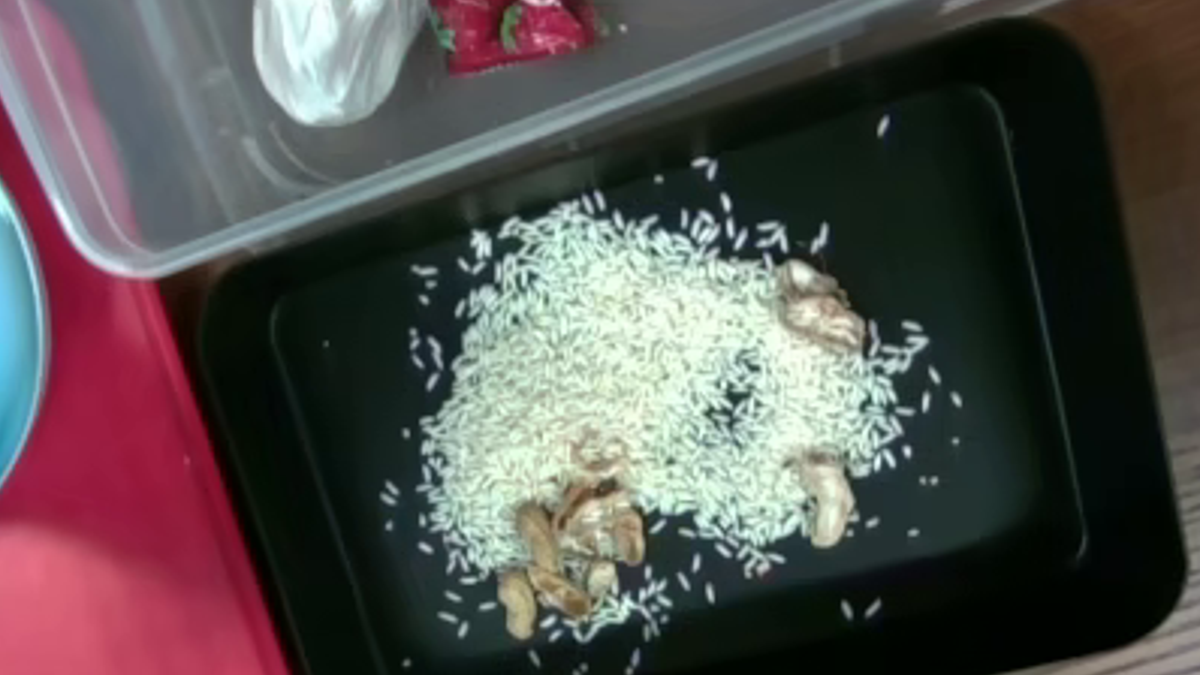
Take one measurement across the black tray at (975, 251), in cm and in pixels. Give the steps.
Actual size ≈ 27.8 cm
Edges: (240, 512), (1139, 316)
Apparent size = √((1139 − 240)² + (512 − 316)²) = 920 px
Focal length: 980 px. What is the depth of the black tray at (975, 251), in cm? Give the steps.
Depth = focal length × actual size ÷ apparent size = 980 × 27.8 ÷ 920 = 29.6 cm
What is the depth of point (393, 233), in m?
0.327
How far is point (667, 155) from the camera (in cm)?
31.3
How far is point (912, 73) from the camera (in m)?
0.295
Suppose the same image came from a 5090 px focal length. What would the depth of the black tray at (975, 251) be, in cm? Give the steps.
Depth = focal length × actual size ÷ apparent size = 5090 × 27.8 ÷ 920 = 153.8 cm
